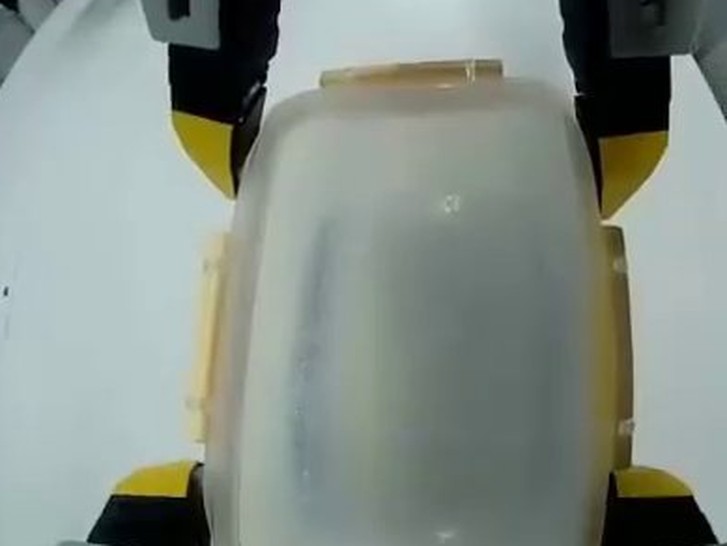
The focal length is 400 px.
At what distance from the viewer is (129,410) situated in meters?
0.192

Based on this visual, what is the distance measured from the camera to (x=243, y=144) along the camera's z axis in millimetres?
121

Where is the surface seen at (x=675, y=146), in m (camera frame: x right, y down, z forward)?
(0.163, -0.070, 0.155)

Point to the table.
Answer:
(57,300)

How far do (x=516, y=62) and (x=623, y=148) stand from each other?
138mm

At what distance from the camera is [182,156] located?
23.6 cm

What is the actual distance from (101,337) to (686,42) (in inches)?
11.98

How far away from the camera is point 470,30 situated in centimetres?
21.0

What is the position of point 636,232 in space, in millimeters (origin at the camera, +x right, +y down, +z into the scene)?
(124, -20, 150)

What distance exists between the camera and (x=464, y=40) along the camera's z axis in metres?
0.208

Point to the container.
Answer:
[412, 393]

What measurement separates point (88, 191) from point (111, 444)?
194 mm

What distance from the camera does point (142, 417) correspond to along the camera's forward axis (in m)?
0.189

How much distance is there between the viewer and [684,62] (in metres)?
0.168

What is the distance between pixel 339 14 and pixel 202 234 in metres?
0.182

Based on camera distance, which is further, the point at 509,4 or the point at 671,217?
the point at 509,4

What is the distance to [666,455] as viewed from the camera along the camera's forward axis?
0.118 m

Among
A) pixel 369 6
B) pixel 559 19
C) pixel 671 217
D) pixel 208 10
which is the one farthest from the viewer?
pixel 369 6

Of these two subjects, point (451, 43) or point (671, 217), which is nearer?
point (671, 217)
